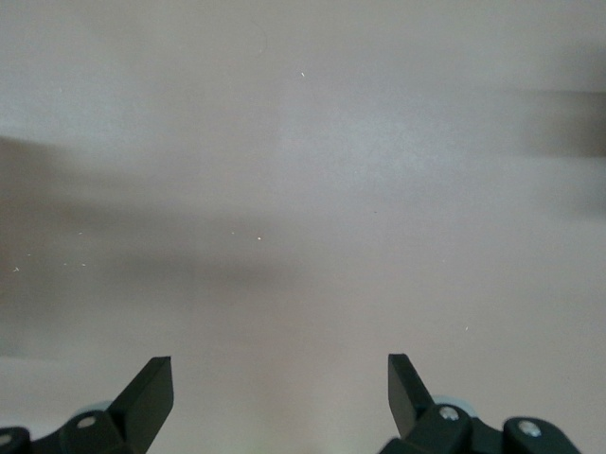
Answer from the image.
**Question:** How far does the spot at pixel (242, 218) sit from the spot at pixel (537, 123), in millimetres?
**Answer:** That's roughly 505mm.

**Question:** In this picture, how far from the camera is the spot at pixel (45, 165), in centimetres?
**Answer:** About 61.4cm.

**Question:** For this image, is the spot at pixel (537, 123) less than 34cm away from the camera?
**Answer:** no

